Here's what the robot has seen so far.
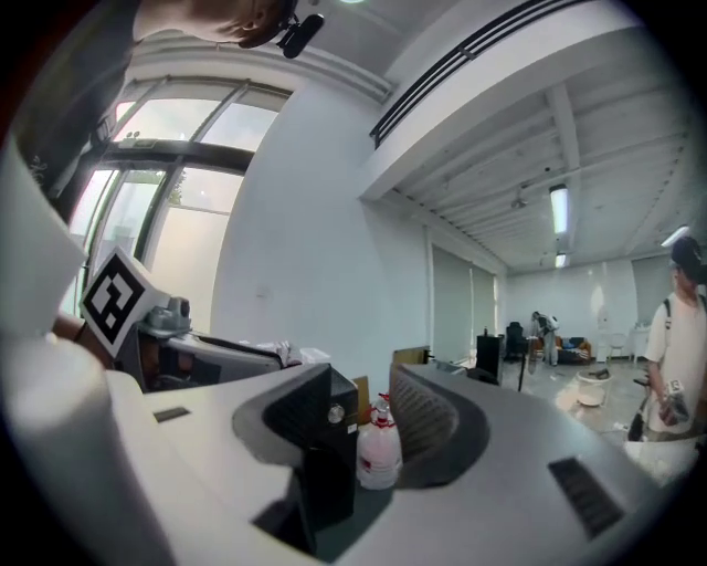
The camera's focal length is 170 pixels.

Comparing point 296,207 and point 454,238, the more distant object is point 454,238.
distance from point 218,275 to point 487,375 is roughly 3.1 metres
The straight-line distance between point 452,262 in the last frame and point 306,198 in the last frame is 2.7 metres.
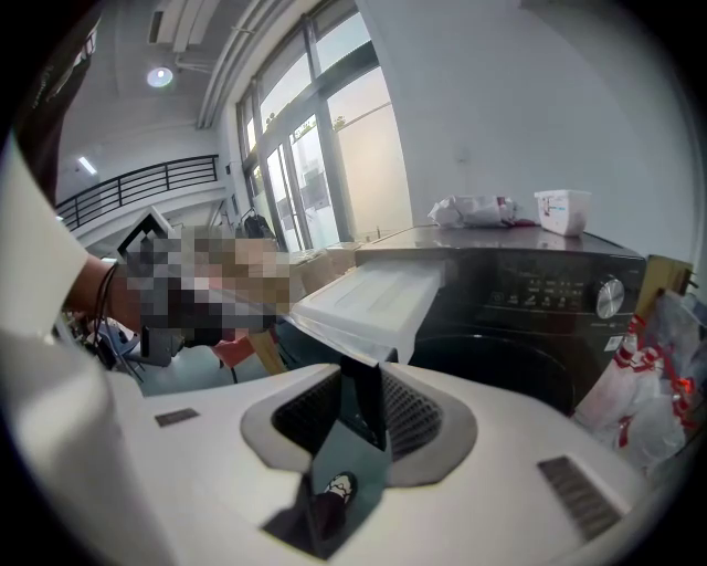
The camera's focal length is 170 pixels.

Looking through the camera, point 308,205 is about 2.1 metres away.
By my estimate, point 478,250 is 0.2 metres from the camera.
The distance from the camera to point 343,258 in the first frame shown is 1.6 metres.
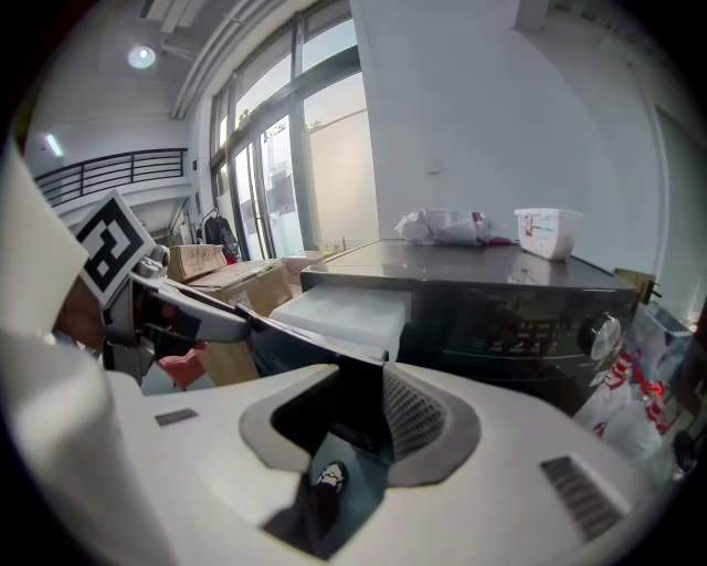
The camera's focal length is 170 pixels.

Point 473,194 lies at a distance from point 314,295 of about 1.0 metres.
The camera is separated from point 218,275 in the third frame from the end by 1.0 metres.
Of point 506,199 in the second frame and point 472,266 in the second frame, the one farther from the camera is point 506,199 in the second frame.
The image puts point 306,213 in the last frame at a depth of 1.7 metres.
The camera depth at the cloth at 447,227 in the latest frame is 0.4 metres.
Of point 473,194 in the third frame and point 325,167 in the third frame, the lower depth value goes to point 473,194 in the third frame.
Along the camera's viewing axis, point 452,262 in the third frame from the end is 2.9 metres out.
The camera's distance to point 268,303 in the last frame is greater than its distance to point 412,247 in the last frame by 0.2 metres.
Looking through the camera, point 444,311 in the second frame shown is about 0.3 metres away.
